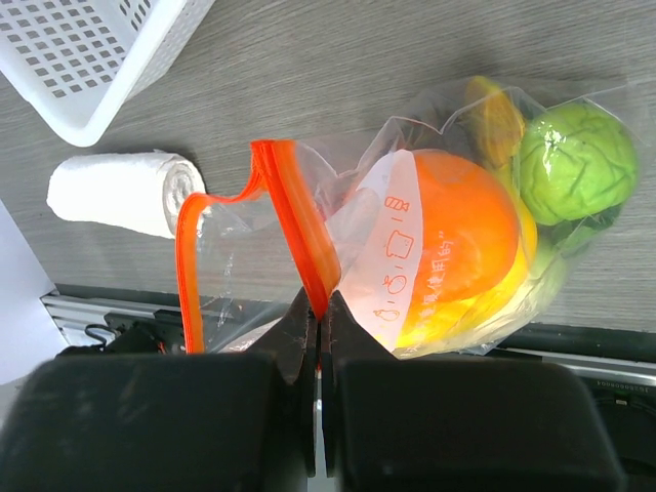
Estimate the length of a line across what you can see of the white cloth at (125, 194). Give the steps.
Real span ≈ 7.7 cm
Edge pixels: (120, 226), (132, 154)
Span in pixels = √((132 - 120)² + (226 - 154)²) = 73 px
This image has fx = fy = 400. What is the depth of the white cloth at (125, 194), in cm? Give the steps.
Distance from the camera = focal length · real span / span in pixels = 400 · 7.7 / 73 = 42.2 cm
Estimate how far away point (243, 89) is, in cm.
34.9
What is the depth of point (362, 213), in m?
0.162
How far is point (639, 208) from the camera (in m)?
0.259
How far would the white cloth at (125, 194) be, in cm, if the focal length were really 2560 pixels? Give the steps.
Distance from the camera = focal length · real span / span in pixels = 2560 · 7.7 / 73 = 270.0 cm
